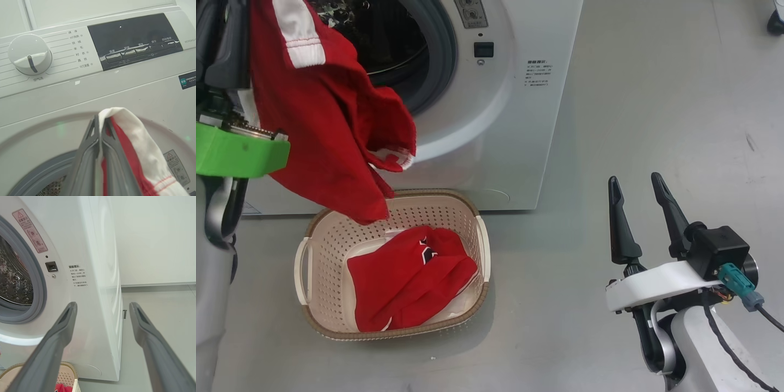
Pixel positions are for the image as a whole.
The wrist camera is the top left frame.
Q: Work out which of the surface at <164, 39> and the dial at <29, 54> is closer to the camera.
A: The dial at <29, 54> is nearer.
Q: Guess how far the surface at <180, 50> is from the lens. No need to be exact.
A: It's 8 inches away.
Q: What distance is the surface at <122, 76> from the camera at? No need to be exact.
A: Roughly 7 inches.
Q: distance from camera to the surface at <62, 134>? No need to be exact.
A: It's roughly 7 inches from the lens.
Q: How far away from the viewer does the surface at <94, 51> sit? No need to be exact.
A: The camera is 8 inches from the surface at <94, 51>.
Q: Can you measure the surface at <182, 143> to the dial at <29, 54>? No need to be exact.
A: It comes to 10 inches.
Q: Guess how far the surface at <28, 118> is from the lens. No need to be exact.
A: Maybe 7 inches.
